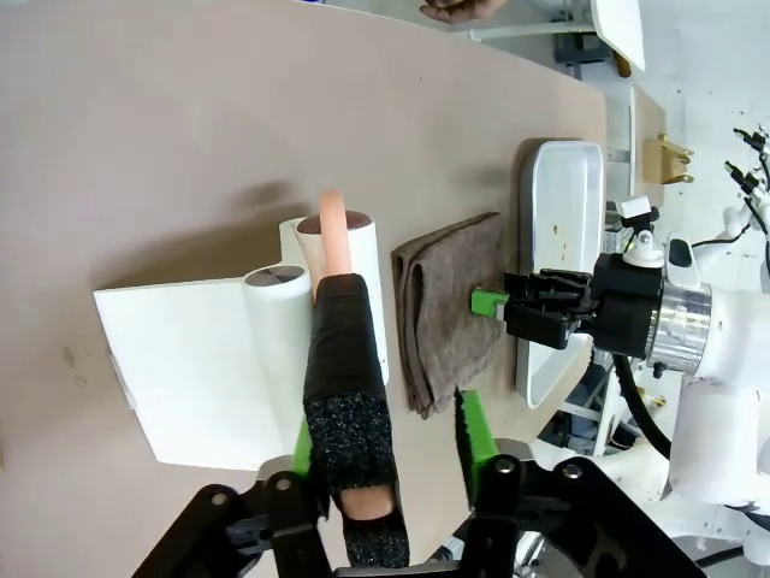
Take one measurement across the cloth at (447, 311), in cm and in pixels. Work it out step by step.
Actual size ≈ 17.3 cm
Opposite edges: (447, 226), (447, 405)
Size in pixels = 405 - 226 = 179 px
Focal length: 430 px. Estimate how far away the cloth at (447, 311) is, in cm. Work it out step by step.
Distance = focal length * actual size / size in pixels = 430 * 17.3 / 179 = 41.6 cm
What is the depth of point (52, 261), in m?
0.153
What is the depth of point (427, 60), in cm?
31.6
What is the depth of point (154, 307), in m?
0.171
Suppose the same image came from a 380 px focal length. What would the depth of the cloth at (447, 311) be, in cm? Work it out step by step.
Distance = focal length * actual size / size in pixels = 380 * 17.3 / 179 = 36.7 cm
